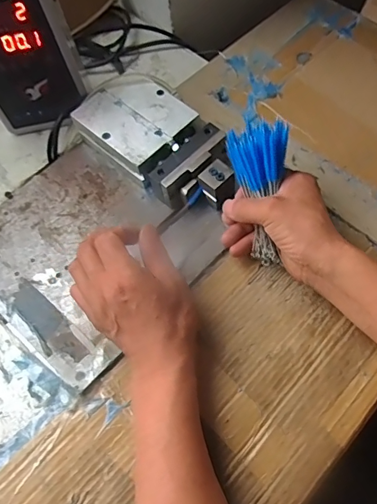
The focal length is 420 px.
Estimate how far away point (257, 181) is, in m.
0.40
